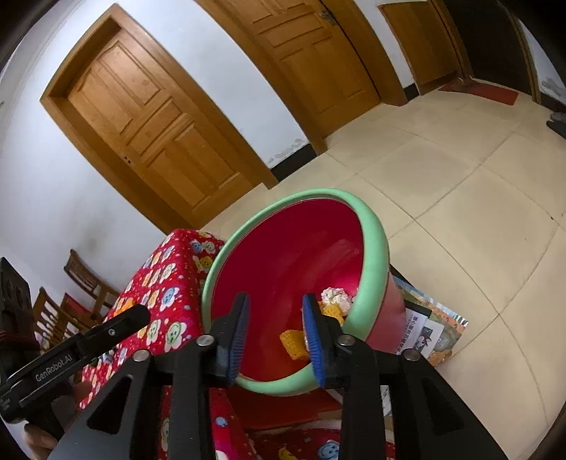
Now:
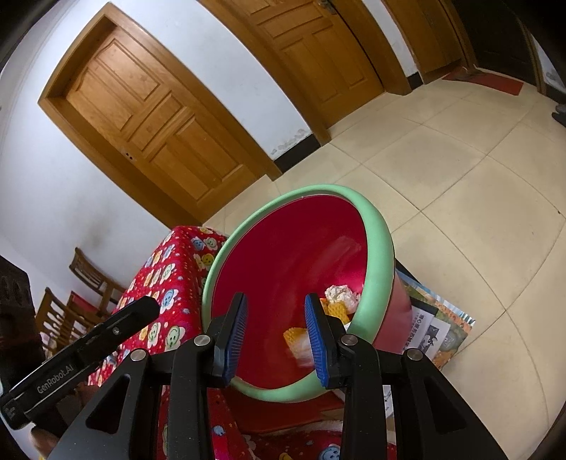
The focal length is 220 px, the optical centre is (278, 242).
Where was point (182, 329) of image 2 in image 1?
[184, 325]
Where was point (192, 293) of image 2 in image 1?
[192, 292]
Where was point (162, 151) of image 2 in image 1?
[161, 157]
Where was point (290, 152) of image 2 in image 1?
[286, 161]
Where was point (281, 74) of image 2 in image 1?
[280, 84]
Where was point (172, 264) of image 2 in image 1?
[173, 264]
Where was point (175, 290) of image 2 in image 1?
[176, 288]
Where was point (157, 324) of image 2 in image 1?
[157, 321]
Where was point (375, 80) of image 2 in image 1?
[372, 91]
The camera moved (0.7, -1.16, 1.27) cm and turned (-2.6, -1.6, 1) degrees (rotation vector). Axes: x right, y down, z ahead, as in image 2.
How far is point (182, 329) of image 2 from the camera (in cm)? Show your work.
Same point in image 1: (184, 325)
Lens distortion: too large to triangulate
Depth by eye ~ 20.7 cm
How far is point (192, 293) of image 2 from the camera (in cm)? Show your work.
Same point in image 1: (192, 292)
Lens distortion: too large to triangulate
Depth by eye ~ 27.4 cm
